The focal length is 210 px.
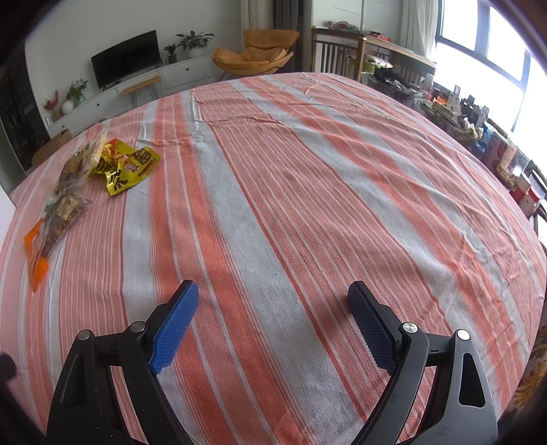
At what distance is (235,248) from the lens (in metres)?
0.138

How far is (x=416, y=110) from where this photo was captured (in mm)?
441

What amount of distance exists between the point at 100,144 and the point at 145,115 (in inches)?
6.25

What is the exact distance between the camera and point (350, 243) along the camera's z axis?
138 mm

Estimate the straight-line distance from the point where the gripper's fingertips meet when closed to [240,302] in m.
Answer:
0.025

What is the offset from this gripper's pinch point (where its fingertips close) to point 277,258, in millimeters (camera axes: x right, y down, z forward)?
(3, -16, 4)

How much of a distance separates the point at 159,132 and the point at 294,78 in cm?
35.0

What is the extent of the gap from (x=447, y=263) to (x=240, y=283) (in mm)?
160

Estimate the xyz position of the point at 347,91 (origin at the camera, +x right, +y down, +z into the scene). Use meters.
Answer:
(0.163, -0.286, 0.361)

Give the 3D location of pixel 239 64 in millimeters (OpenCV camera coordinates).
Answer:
(-257, -1286, 1297)

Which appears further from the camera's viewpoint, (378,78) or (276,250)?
(378,78)

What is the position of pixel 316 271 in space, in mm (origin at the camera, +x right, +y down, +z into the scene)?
(28, 28, 127)

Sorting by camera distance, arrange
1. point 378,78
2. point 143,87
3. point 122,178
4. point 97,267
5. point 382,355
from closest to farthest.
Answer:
1. point 382,355
2. point 97,267
3. point 122,178
4. point 378,78
5. point 143,87

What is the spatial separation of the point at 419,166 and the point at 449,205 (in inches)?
2.51

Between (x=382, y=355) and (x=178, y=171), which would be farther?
(x=178, y=171)

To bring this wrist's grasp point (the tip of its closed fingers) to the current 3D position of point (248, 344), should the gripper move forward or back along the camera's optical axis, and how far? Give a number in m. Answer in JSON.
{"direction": "back", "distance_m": 0.028}

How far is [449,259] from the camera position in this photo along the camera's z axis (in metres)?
0.125

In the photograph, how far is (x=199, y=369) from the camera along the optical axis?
0.090 metres

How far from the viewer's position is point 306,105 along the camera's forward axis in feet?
0.957

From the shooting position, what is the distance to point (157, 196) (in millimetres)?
171

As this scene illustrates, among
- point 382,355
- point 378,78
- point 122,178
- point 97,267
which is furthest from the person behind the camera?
point 378,78

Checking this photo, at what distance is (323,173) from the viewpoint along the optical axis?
7.24 inches

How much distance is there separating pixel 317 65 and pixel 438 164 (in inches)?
88.90

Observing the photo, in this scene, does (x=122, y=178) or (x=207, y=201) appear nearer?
(x=207, y=201)

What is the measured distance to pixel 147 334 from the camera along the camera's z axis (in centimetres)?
6.5

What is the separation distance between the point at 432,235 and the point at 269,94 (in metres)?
0.337

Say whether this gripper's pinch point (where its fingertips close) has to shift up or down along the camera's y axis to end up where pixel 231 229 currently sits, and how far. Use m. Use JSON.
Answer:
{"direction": "up", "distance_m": 0.034}
